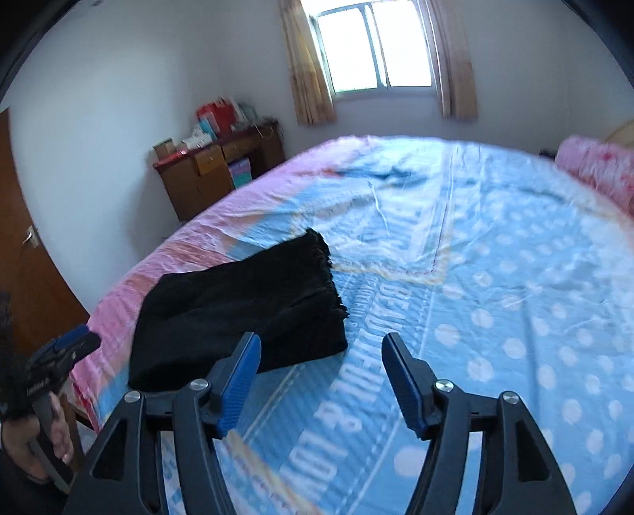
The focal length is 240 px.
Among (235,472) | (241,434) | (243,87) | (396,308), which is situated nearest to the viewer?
(235,472)

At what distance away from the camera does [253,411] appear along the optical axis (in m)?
0.21

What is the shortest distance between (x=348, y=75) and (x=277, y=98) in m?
0.71

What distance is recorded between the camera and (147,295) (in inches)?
12.71

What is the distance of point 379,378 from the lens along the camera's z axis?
217 mm

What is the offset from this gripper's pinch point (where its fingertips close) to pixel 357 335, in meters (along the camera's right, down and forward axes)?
(0.041, 0.031, 0.134)

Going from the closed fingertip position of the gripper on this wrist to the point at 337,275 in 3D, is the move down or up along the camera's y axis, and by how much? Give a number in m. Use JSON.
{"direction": "up", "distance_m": 0.035}

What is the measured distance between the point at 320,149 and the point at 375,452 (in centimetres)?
121.5

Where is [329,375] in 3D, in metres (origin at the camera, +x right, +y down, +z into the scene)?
(0.011, 0.101, 0.231)

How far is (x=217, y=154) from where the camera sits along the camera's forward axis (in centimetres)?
157.3

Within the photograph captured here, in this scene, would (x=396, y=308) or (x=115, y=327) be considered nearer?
(x=396, y=308)

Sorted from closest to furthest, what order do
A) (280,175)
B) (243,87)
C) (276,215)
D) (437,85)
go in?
(276,215) < (280,175) < (437,85) < (243,87)

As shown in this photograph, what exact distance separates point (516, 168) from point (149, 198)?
2371 mm

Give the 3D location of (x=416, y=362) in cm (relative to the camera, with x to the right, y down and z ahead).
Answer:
(3.9, 3.5, 8.8)

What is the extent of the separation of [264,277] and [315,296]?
0.10 metres

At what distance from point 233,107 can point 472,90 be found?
212.9 cm

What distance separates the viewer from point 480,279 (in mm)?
284

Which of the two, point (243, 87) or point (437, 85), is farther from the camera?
point (243, 87)

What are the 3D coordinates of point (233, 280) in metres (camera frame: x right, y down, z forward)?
(-0.121, 0.008, 0.333)

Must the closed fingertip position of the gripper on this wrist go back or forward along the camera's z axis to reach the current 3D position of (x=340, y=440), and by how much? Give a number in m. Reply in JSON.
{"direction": "forward", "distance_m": 0.046}

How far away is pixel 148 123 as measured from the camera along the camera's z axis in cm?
139.4

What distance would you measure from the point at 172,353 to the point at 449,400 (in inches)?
10.47

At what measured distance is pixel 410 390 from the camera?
0.08 meters

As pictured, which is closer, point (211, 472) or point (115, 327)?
point (211, 472)

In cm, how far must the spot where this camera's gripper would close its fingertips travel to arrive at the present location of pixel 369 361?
12.8

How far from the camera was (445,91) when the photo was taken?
4.017 ft

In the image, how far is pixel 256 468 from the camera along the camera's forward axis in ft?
0.53
